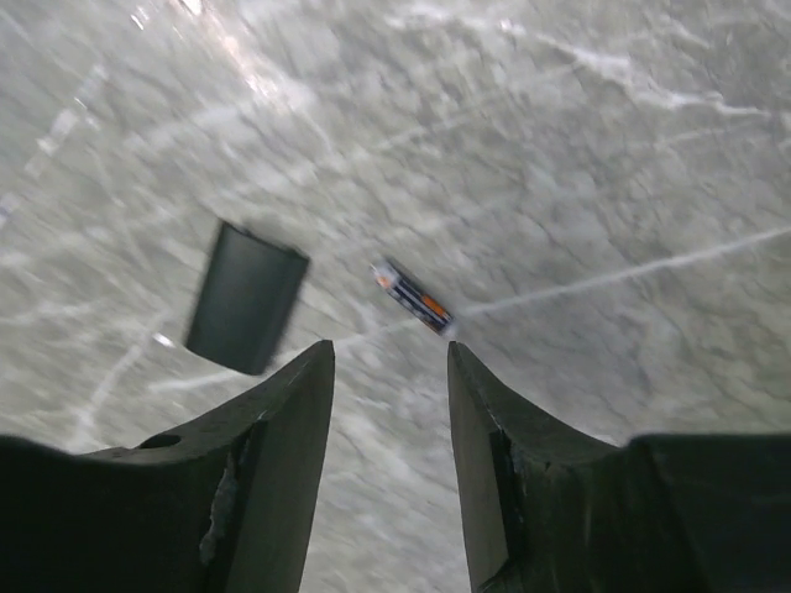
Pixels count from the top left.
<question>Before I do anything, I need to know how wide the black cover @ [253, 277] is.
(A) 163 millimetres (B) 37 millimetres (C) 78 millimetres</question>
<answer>(B)</answer>
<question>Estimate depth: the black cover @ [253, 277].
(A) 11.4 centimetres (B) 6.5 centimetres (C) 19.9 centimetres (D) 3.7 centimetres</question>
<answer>(C)</answer>
